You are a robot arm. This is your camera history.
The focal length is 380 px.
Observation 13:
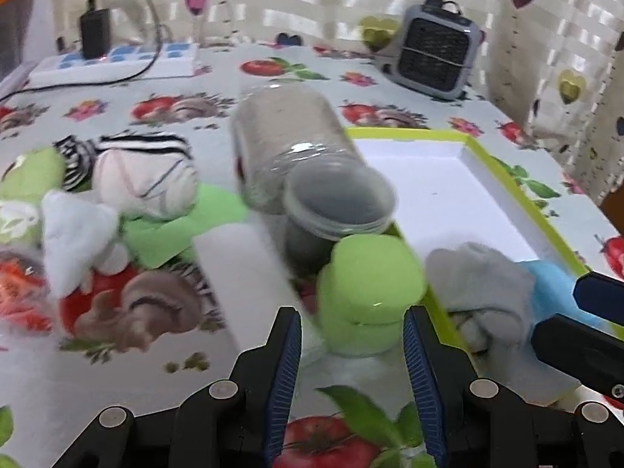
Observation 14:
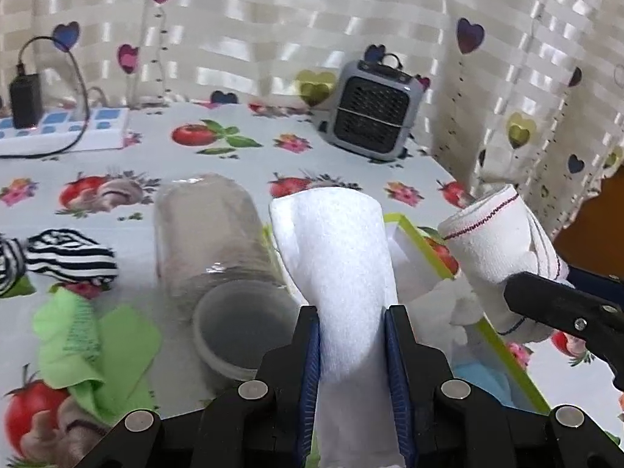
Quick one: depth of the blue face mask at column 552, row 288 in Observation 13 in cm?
23.6
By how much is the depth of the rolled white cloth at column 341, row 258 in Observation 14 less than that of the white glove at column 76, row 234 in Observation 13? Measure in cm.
6.2
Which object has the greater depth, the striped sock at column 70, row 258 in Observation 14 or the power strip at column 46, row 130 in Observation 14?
power strip
